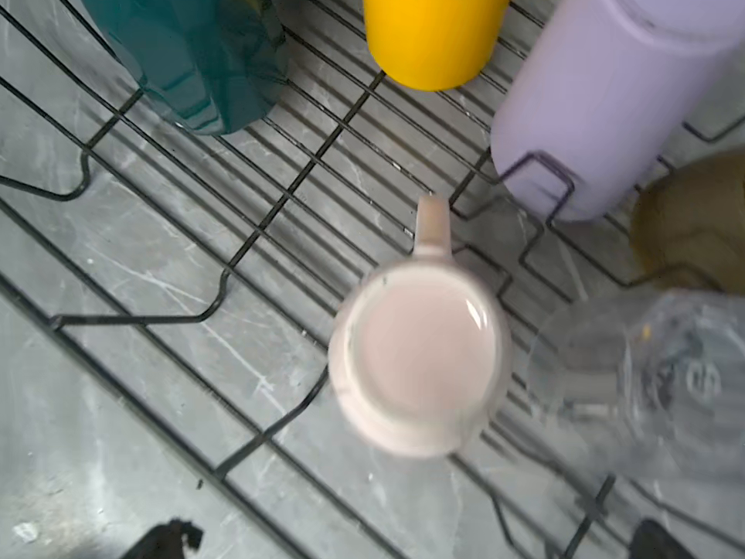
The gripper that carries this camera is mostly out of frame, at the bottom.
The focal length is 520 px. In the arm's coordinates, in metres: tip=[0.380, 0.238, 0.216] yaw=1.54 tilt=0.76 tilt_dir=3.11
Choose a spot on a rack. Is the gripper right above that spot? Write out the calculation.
Rack: pixel (269, 140)
Spot straight below the gripper: (394, 458)
Error right in the image ~ -0.078 m
Error up in the image ~ 0.175 m
Image right, in the arm's axes = (cos(yaw), sin(yaw)) = (cos(1.54), sin(1.54)) = (0.031, 1.000)
Image up, in the arm's axes = (-sin(yaw), cos(yaw)) = (-1.000, 0.031)
Move = error right * image right + error up * image up = -0.078 * (0.031, 1.000) + 0.175 * (-1.000, 0.031) = (-0.177, -0.073) m
New position = tip + move = (0.380, 0.238) + (-0.177, -0.073) = (0.203, 0.165) m
Length of the move = sqrt((-0.177)**2 + (-0.073)**2) = 0.191 m
Lined up (within 0.02 m)? 0.191 >= 0.02, so no
